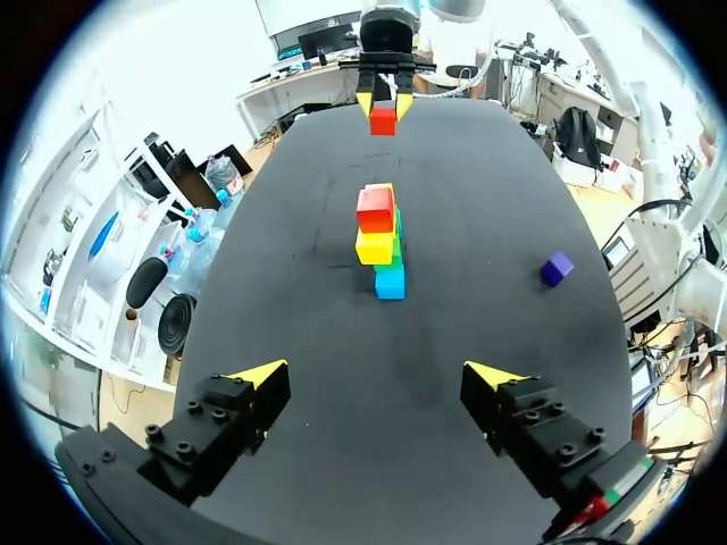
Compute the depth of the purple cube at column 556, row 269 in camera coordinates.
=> About 23.4 cm from the camera.
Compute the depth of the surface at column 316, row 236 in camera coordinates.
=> About 35.6 cm from the camera.
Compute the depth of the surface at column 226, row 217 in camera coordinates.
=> About 108.2 cm from the camera.
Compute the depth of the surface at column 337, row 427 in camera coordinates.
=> About 21.8 cm from the camera.
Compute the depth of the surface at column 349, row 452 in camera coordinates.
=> About 20.2 cm from the camera.
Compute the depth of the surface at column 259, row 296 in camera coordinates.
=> About 31.8 cm from the camera.
